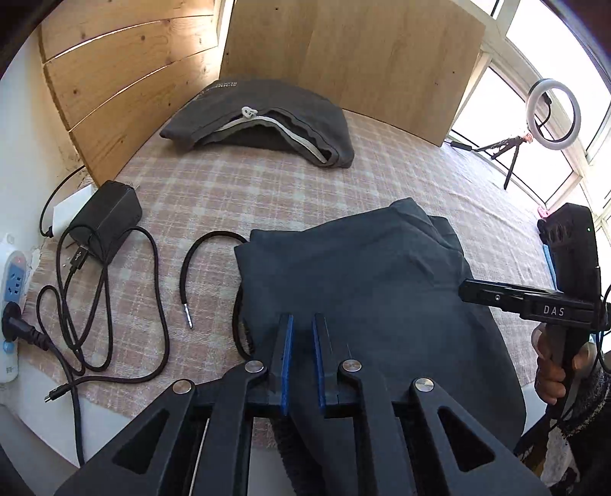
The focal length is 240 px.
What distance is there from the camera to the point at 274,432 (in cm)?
12.1

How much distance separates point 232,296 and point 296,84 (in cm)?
45.9

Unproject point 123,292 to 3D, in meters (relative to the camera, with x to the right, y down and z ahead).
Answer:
(-0.147, 0.030, 0.151)

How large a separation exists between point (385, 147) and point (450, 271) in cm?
28.1

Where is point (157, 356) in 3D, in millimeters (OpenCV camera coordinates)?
(-104, 73, 134)

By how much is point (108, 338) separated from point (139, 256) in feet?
0.253

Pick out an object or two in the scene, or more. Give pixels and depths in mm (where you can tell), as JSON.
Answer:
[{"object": "dark blue garment", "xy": [374, 274], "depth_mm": 173}, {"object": "black charger", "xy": [107, 217], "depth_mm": 141}, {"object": "ring light", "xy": [553, 115]}, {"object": "plaid tablecloth", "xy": [229, 191], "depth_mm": 232}, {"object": "black drawstring", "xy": [183, 274], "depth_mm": 170}, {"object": "white power strip", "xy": [11, 278]}]

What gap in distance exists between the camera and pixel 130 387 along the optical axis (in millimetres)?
115

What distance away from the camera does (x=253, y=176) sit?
0.251m

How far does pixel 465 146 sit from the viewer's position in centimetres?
50.4

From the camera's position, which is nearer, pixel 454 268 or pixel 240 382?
pixel 240 382

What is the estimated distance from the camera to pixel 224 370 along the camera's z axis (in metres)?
0.143

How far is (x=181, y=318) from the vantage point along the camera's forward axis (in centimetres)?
15.5

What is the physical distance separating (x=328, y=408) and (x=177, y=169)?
27.8 centimetres

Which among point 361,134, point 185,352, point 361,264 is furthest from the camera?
point 361,134

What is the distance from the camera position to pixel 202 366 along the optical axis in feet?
0.460

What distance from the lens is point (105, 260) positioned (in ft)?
0.497

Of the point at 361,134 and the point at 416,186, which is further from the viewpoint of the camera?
the point at 361,134
